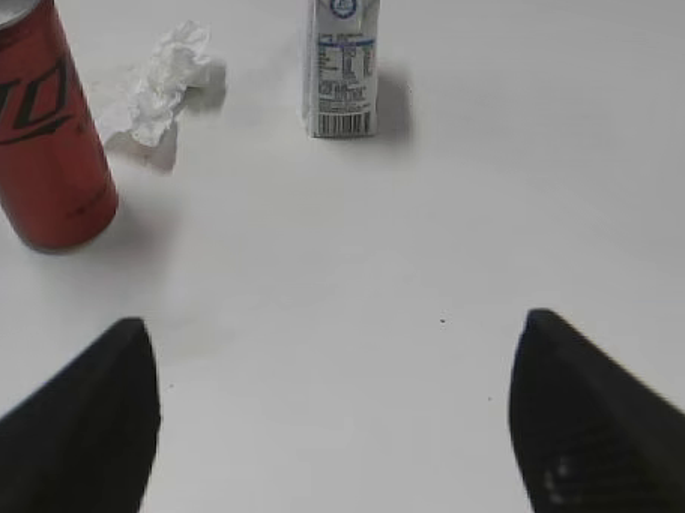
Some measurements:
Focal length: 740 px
- I want to know how far the surface at 362,219 is from the camera. A rough figure will do.
- Roughly 401 mm
- the surface at 221,84 further than 1000 mm from cam
- No
- Assess if the surface at 39,183 is at a larger distance from the camera than the surface at 457,207.
- No
- What distance is the surface at 679,282 from the camera at? A rough figure will do.
- Roughly 383 mm
- Along the viewing direction, how far away is the surface at 284,471? A rough figure will do.
- Roughly 319 mm
- Report the depth value at the surface at 59,452. A rough figure will do.
- Roughly 84 mm
- Distance of the surface at 362,219 relative to the surface at 221,84? A rough figure will do.
- Roughly 138 mm
